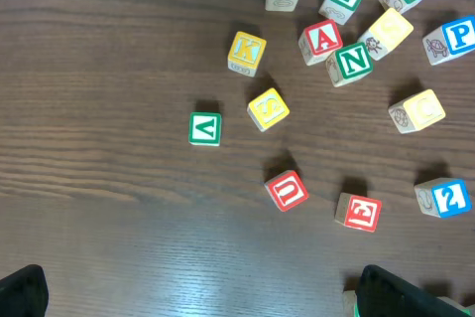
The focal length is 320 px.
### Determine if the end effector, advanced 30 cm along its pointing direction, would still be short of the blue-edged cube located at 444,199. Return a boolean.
False

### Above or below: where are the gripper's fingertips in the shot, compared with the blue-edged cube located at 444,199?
In the shot, the gripper's fingertips are below the blue-edged cube located at 444,199.

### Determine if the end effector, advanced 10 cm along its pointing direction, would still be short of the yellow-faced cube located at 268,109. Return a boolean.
True

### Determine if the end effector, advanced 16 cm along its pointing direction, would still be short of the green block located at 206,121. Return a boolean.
True

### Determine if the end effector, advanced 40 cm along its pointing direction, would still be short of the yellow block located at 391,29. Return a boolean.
False

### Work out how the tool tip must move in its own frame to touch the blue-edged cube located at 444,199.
It's 23.0 cm to the right, 8.3 cm down and 18.5 cm forward.

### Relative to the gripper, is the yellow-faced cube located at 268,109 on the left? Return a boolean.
False

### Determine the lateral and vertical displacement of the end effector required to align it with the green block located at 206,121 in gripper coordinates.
Aligning the claw with the green block located at 206,121 in the gripper frame takes 0.8 cm to the right and 2.5 cm down.

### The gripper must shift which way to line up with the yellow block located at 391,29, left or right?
Looks like right.

